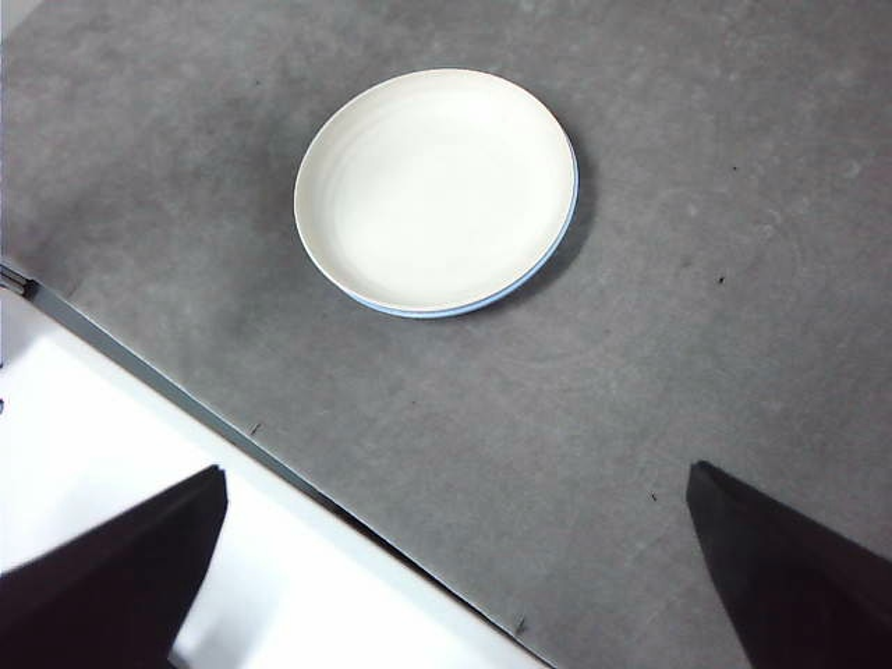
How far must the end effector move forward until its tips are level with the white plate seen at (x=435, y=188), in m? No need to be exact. 0.38 m
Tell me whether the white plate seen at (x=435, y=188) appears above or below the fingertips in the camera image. above
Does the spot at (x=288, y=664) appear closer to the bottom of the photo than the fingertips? yes
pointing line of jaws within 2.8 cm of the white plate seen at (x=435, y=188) yes
